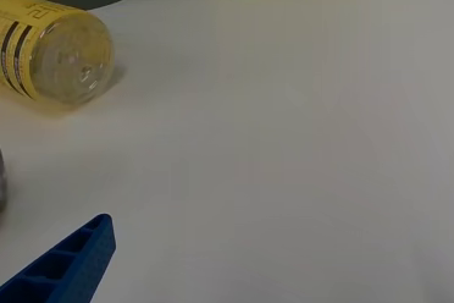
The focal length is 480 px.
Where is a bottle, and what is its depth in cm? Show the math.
Position in the image: (37, 49)
Opposite edges: (41, 100), (62, 6)
Size in the image = √((62 − 41)² + (100 − 6)²) = 96 px
Real size ≈ 5.8 cm
Depth = focal length × real size ÷ size in the image = 480 × 5.8 ÷ 96 = 29.0 cm
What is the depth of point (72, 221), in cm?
23.2
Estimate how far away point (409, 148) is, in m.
0.263
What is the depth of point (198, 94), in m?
0.318
